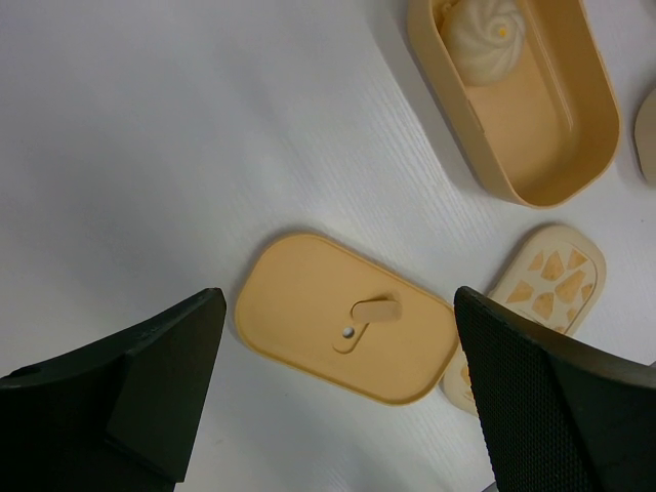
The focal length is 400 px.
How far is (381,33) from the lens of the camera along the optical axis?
27.6 cm

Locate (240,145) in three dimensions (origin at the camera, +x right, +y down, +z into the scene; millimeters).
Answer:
(-63, -69, 270)

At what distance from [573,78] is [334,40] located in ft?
0.601

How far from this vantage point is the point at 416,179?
307mm

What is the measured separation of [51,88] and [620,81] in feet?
1.388

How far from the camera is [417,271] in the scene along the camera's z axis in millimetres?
325

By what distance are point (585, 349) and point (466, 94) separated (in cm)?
21.3

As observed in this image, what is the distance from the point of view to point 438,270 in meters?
0.329

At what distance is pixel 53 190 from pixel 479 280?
32.2 centimetres

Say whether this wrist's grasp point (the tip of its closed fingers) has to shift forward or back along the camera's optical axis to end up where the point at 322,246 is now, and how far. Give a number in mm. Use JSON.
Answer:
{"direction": "forward", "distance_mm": 147}

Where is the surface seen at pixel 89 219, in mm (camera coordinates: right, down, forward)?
(-159, -17, 259)

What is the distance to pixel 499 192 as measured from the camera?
299 mm

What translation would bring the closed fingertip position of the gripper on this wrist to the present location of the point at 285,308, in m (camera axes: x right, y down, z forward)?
(-0.037, 0.027, 0.151)

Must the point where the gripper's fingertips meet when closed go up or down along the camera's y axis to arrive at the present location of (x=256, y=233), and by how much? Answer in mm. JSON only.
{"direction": "up", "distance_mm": 29}

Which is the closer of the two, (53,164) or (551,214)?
(53,164)

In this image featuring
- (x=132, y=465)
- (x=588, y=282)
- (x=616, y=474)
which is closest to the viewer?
(x=616, y=474)

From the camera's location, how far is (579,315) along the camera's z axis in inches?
14.47

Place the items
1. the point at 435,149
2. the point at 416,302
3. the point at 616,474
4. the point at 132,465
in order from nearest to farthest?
the point at 616,474 → the point at 132,465 → the point at 435,149 → the point at 416,302

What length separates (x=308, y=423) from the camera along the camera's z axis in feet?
1.091

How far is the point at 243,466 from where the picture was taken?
328mm

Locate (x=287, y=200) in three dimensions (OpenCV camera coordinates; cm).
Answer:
(-3.3, -3.3, 28.7)

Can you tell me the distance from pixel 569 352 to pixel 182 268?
0.250 meters

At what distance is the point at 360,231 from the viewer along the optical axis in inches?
12.01

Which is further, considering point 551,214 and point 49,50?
point 551,214

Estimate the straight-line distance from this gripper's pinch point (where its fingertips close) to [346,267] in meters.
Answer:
0.156

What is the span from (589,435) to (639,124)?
1.208 feet

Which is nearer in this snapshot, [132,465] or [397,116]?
[132,465]
